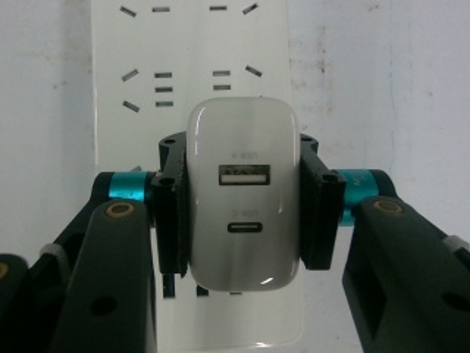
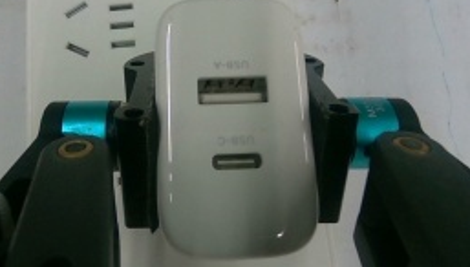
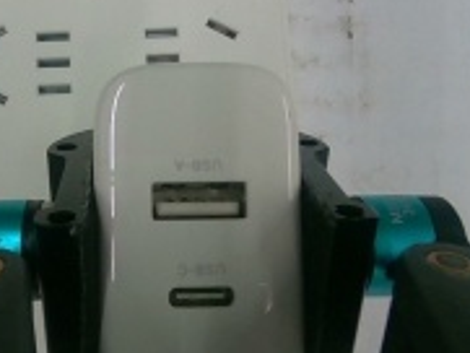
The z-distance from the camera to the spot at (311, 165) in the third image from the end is 95 mm.
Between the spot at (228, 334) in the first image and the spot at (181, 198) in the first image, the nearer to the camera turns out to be the spot at (181, 198) in the first image.
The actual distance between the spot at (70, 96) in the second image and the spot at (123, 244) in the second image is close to 47 mm.
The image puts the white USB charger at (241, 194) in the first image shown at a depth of 95 mm.
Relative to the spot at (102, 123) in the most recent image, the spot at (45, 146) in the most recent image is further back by 28 mm.
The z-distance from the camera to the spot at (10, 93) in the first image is 155 mm.
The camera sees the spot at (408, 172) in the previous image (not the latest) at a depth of 72 mm.
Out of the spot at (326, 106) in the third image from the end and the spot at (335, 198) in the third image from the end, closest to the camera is the spot at (335, 198) in the third image from the end.
